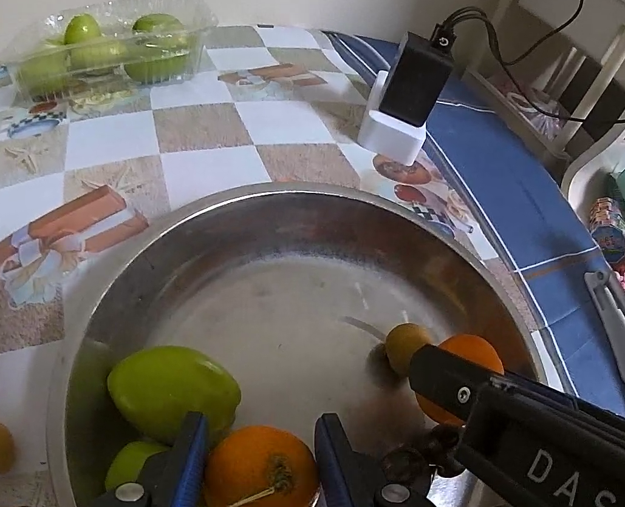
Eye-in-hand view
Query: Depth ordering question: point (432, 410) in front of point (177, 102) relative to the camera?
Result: Yes.
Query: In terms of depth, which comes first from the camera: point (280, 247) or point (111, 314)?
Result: Point (111, 314).
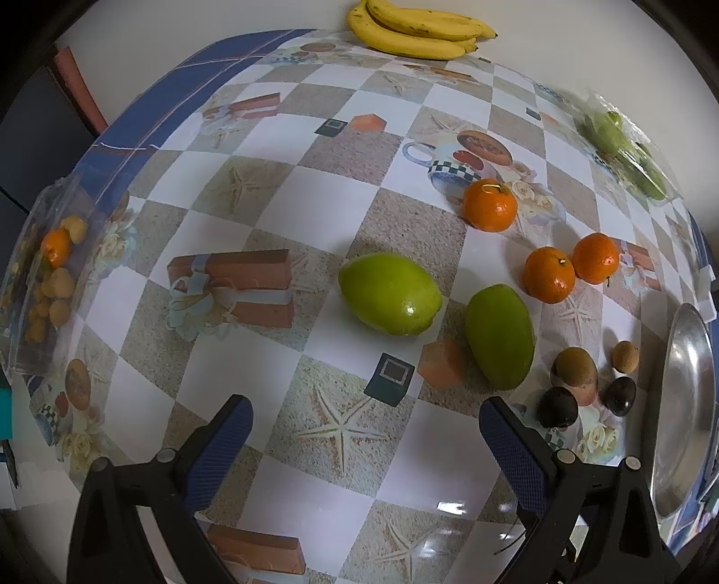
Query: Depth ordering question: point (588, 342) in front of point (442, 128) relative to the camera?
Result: Yes.
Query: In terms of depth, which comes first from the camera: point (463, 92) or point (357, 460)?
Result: Point (357, 460).
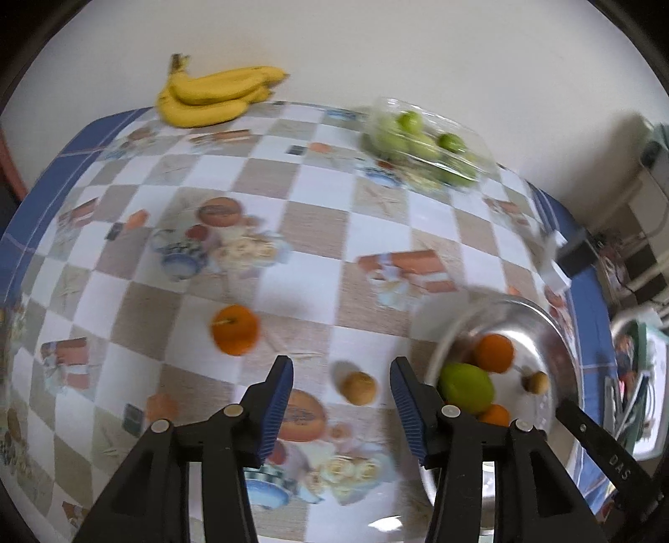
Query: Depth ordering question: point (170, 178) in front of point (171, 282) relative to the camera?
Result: No.
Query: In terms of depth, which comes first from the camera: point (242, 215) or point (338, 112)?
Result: Point (242, 215).
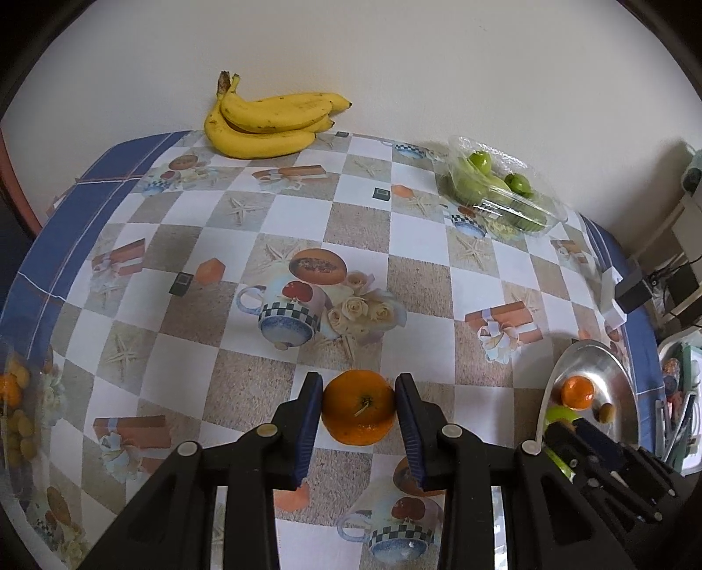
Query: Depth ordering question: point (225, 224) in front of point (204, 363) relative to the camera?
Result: No.
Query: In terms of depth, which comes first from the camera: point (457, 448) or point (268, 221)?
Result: Point (457, 448).
